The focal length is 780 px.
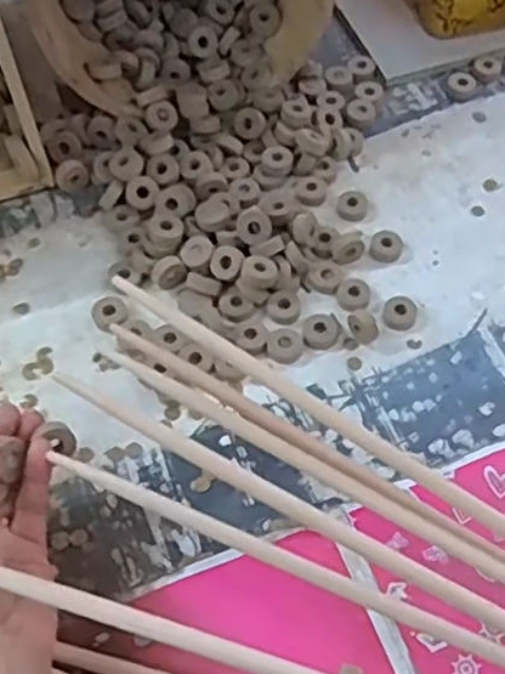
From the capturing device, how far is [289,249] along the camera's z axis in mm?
586

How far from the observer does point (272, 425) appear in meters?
0.44

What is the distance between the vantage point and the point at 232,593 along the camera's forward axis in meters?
0.47

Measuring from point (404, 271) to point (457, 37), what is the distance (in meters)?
0.27

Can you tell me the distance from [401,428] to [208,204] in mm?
228

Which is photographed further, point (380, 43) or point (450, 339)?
point (380, 43)

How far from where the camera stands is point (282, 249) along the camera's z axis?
0.58m

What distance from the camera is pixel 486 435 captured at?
51.4cm

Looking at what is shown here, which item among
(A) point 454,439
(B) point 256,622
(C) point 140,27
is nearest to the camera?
(B) point 256,622

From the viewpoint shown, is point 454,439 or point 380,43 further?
point 380,43

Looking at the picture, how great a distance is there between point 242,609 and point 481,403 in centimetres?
21.4

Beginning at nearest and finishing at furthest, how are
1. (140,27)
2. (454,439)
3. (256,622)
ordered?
(256,622), (454,439), (140,27)

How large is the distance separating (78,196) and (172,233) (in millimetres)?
104

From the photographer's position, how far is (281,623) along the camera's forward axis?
0.46 metres

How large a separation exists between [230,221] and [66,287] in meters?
0.13

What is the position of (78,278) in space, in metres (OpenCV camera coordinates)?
(-0.128, -0.042, 0.604)

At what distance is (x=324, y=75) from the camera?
71.1 centimetres

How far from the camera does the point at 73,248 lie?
0.62 m

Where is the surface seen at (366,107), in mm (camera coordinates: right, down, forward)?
(100, -199, 686)

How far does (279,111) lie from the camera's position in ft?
2.17

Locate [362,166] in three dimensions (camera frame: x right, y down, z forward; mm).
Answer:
(94, -143, 659)

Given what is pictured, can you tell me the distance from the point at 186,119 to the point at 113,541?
1.182ft

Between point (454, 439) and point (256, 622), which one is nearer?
point (256, 622)
